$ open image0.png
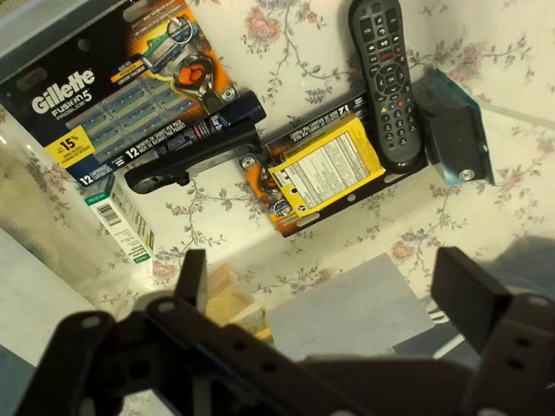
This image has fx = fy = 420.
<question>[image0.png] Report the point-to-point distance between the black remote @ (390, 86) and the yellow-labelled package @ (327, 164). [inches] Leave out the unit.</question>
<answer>4.0</answer>
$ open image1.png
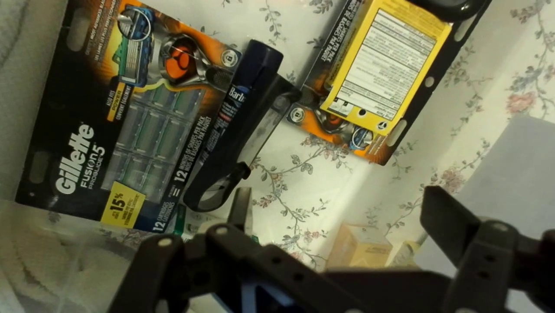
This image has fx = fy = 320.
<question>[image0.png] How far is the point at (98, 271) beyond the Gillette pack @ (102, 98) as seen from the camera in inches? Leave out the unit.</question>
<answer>5.1</answer>
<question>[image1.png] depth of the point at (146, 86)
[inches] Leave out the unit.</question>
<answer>10.6</answer>
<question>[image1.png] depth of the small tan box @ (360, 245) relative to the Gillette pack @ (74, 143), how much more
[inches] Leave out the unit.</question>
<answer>3.6</answer>
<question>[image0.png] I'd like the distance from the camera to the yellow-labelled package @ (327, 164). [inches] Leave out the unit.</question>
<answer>18.6</answer>
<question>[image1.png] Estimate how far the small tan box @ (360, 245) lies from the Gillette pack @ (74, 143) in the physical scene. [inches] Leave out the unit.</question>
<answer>12.0</answer>
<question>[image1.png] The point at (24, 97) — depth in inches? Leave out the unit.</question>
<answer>9.4</answer>
